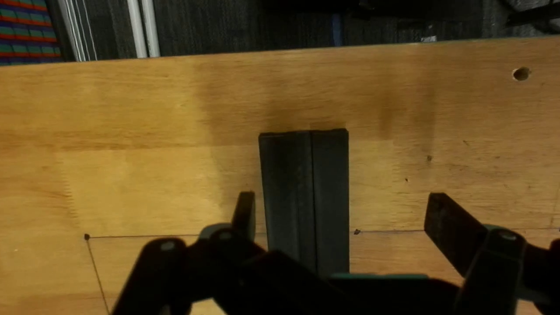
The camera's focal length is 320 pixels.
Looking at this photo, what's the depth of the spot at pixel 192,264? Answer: About 10.8 cm from the camera.
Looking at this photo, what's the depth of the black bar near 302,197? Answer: About 24.0 cm from the camera.
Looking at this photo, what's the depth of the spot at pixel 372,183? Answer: About 25.0 cm from the camera.
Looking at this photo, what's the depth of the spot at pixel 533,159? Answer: About 23.8 cm from the camera.
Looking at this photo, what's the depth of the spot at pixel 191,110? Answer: About 24.3 cm from the camera.
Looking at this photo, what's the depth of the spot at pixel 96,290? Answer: About 29.7 cm from the camera.
